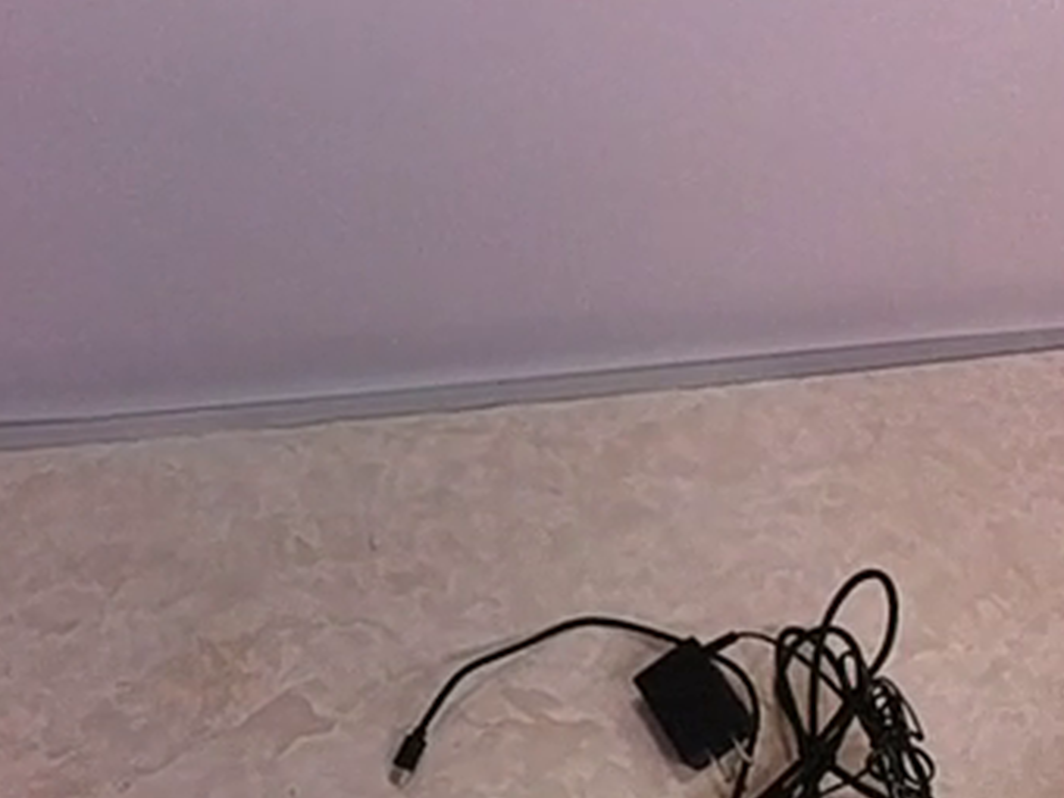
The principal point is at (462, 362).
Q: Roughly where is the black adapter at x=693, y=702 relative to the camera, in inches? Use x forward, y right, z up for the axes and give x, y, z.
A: [18.3, 4.0, -5.9]
